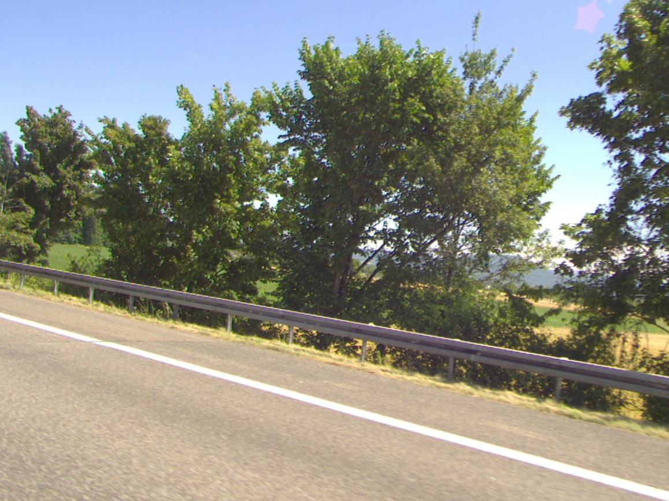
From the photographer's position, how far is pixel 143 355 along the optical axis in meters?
9.64

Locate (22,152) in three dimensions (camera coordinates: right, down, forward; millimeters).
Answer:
(-16494, -4985, 34045)

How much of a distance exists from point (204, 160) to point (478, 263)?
11.0m

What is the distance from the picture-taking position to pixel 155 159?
69.8 ft

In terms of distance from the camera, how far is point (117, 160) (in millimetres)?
22798

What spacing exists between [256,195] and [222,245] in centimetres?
258

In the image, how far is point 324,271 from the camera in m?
17.0

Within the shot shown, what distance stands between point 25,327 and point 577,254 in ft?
38.0

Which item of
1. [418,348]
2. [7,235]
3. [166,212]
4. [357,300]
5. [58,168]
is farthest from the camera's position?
[58,168]

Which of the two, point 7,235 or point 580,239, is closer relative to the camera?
point 580,239

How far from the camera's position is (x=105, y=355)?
9.24 metres

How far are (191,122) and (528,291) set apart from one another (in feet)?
44.3

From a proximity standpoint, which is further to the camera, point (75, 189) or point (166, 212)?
point (75, 189)

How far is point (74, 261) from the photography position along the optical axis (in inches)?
997

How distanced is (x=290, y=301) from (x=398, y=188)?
4.80 metres

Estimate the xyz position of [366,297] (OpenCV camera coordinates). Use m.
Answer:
(0.91, 1.25, 15.78)

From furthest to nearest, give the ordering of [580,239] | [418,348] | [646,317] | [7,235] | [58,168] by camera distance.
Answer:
[58,168], [7,235], [580,239], [646,317], [418,348]

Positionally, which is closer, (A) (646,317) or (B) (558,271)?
(A) (646,317)

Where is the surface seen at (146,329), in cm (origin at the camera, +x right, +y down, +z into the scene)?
(-416, 174, 1361)

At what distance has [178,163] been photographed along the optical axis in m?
20.2

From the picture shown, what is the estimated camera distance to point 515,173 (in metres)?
14.9

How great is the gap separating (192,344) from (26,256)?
24.4m

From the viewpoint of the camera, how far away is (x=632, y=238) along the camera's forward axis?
13207mm
